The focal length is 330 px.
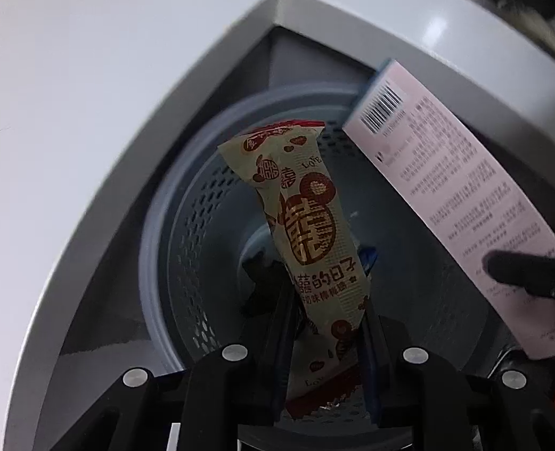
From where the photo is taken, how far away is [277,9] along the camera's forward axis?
176 millimetres

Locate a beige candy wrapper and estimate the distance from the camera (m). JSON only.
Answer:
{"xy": [306, 222], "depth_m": 0.102}

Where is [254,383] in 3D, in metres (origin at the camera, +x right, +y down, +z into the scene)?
(-0.007, 0.039, 0.075)

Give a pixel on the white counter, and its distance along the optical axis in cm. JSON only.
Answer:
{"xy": [58, 121], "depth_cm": 13.6}

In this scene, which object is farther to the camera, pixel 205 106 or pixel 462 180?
pixel 205 106

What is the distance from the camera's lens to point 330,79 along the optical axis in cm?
22.4

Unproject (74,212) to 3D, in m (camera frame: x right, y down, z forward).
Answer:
(-0.092, -0.005, 0.126)

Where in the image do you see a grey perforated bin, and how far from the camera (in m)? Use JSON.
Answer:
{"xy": [176, 238], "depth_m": 0.220}

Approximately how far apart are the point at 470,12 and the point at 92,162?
0.859ft

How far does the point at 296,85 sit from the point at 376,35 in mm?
68

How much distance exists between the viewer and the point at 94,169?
0.131 m

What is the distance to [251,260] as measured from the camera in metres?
0.428

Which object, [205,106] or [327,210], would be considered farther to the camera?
[205,106]

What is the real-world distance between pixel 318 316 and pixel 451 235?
0.101 meters

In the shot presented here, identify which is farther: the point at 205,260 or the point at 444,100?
the point at 205,260

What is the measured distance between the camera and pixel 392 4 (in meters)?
0.165

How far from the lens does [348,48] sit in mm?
179

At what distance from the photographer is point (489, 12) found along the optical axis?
174mm

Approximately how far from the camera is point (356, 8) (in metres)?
0.160

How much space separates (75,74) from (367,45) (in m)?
0.172
